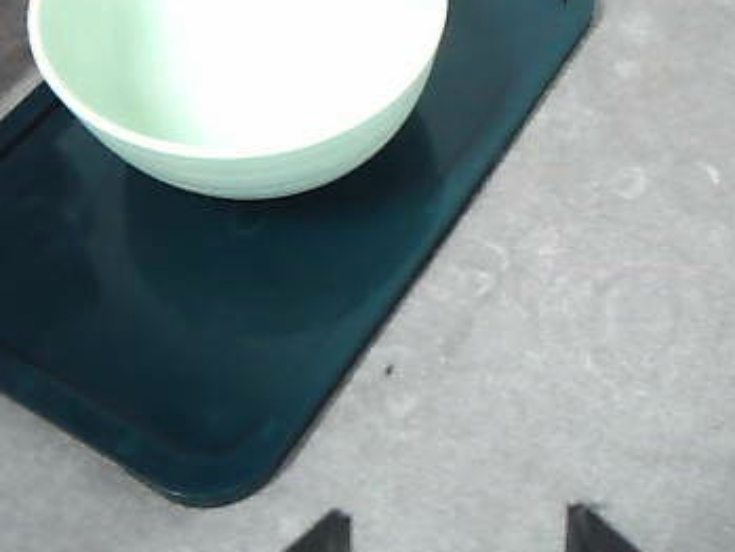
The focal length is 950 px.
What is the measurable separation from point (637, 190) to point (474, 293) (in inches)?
2.99

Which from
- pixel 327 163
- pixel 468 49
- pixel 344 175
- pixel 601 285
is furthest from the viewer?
pixel 468 49

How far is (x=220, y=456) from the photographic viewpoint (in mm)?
297

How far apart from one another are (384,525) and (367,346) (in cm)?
6.1

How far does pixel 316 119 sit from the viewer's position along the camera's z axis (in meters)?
0.363

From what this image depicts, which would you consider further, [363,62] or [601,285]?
[363,62]

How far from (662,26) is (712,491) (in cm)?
19.9

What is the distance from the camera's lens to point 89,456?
0.306 metres

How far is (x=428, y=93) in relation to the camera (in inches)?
14.69

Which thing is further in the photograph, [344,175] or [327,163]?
[344,175]

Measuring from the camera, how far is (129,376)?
0.315 meters

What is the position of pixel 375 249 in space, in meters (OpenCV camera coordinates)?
(0.003, -0.009, 0.337)

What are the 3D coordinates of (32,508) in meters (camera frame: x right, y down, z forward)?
(-0.101, 0.071, 0.298)

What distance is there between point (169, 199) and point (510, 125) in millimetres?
128

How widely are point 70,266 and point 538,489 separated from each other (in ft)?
0.577

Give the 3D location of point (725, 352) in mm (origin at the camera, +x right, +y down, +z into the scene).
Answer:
(121, 26, 312)

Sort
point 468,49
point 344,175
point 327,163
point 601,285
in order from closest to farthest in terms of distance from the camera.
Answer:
point 327,163, point 601,285, point 344,175, point 468,49

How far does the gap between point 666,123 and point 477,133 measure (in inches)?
2.94

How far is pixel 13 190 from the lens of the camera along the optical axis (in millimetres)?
357

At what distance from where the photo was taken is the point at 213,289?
331 mm

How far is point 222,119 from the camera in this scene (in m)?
0.364

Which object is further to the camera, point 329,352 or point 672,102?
point 672,102

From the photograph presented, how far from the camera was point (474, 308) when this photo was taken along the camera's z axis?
0.326 m
